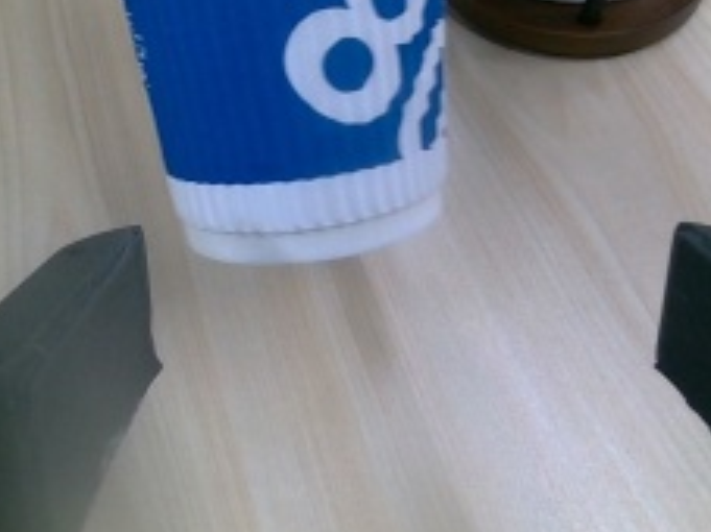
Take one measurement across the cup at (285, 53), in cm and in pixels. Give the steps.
True span ~ 5.5 cm
Edges: (135, 55), (439, 51)
Span in the image = sqrt((439 - 135)**2 + (55 - 51)**2) = 304 px
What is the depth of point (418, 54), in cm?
11.9
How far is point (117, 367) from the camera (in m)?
0.09
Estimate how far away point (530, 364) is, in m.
0.19
